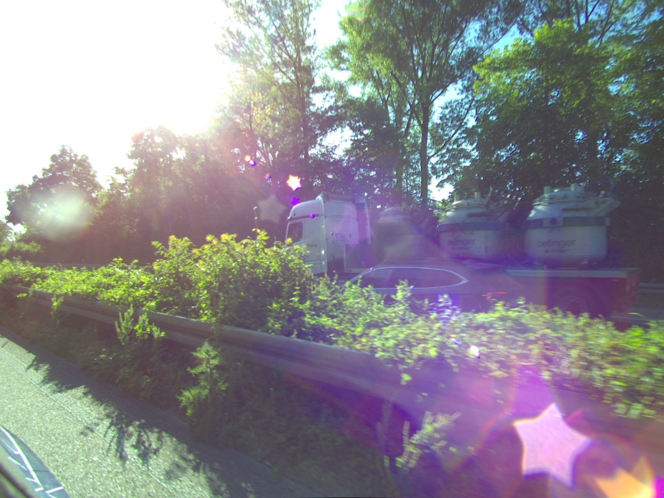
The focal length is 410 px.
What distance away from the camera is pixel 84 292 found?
6.74 meters

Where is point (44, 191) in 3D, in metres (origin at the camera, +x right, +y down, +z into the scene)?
(-41.69, -8.13, 62.04)

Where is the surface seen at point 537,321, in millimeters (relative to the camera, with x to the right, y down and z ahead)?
(3097, 1053, 6111)

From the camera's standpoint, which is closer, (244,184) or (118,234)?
(244,184)

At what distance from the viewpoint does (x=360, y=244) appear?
13.2m

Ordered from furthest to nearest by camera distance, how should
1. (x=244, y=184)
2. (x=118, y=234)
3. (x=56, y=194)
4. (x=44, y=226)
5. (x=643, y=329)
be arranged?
(x=56, y=194) → (x=44, y=226) → (x=118, y=234) → (x=244, y=184) → (x=643, y=329)

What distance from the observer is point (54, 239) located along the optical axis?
58665 millimetres

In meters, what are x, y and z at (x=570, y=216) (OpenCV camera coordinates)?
(6.01, -0.81, 10.18)

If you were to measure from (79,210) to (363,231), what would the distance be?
5511cm

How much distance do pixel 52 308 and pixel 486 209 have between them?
1089 centimetres

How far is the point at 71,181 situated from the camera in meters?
65.6

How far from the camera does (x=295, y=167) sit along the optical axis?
3243 centimetres

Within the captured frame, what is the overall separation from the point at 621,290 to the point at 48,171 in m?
79.7

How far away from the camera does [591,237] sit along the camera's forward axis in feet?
31.6

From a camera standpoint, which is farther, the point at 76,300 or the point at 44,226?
the point at 44,226

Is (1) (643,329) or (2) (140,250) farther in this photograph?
(2) (140,250)

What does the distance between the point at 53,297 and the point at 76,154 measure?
69187 millimetres

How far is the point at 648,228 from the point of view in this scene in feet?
27.5

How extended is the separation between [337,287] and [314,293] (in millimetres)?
478

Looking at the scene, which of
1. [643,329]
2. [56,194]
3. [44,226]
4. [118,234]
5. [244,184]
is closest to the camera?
[643,329]

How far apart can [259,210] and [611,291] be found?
25956 millimetres

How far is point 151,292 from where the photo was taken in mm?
6139

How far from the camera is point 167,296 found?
7.27 meters
